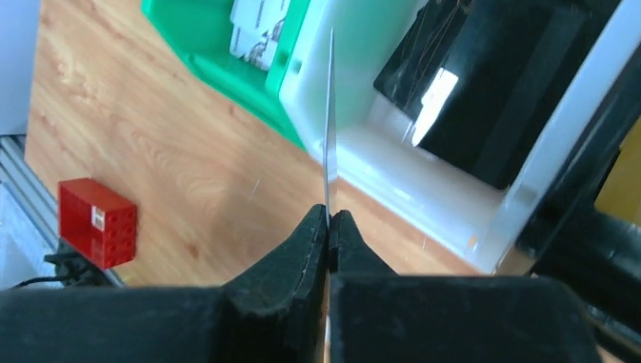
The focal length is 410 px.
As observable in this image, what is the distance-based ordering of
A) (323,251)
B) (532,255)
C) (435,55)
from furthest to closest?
(435,55)
(532,255)
(323,251)

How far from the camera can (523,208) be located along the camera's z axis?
5.40 inches

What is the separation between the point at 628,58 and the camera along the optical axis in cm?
11.3

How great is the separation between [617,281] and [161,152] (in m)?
0.364

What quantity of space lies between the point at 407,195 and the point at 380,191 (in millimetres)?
15

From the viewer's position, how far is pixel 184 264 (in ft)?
1.312

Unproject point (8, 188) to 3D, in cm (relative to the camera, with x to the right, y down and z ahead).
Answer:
(-45.8, 0.9, 62.8)

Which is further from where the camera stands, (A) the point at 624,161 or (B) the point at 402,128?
(B) the point at 402,128

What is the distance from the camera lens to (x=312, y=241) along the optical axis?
107 millimetres

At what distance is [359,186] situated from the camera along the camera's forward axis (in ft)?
0.727

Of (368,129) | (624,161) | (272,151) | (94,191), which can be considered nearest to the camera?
(624,161)

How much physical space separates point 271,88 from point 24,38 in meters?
0.521

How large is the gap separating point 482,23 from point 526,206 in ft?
0.321

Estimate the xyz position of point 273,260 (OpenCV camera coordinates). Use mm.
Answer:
(-10, 18, 95)

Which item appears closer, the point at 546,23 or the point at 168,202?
the point at 546,23

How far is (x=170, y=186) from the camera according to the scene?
39.3cm

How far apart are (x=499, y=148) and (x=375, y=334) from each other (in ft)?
0.594

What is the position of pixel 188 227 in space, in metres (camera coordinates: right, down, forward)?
(-0.121, 0.042, 0.387)

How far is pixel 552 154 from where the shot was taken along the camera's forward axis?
12.9cm

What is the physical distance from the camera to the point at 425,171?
0.679 feet

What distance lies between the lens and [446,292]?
3.3cm

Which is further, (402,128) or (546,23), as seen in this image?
(402,128)

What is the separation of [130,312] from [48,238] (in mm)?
644
